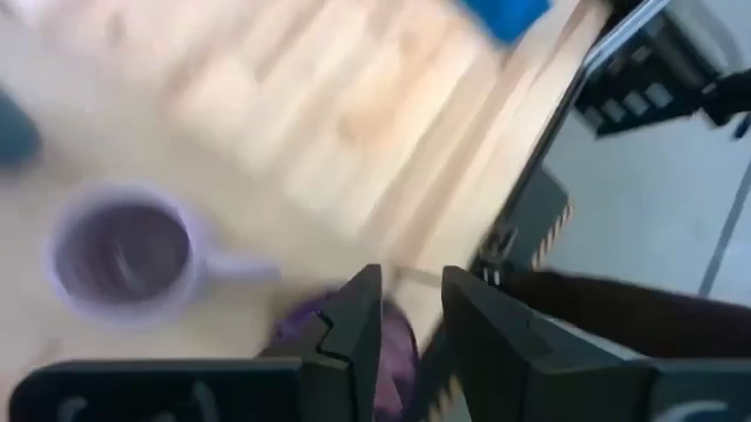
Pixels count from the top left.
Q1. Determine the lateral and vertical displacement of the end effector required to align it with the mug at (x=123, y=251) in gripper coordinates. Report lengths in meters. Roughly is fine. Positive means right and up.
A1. -0.18, -0.05

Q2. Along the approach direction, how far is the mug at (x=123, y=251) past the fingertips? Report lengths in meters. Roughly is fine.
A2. 0.13

